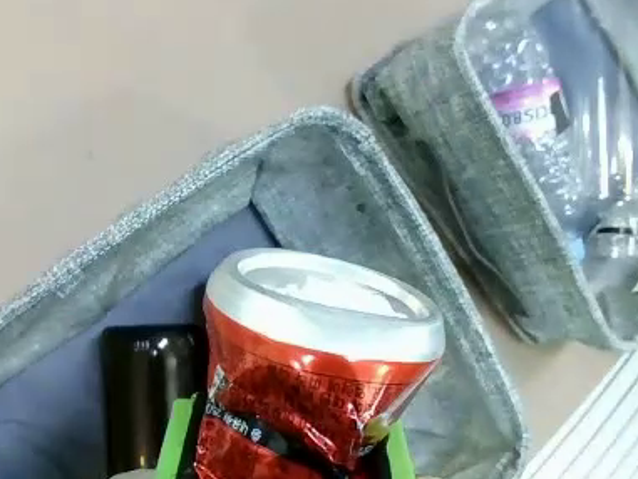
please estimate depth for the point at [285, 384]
Somewhere near 11.9 cm.
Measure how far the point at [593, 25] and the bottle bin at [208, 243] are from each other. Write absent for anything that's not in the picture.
My estimate is 38.4 cm.
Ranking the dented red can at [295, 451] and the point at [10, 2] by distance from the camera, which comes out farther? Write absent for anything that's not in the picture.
My answer is the point at [10, 2].
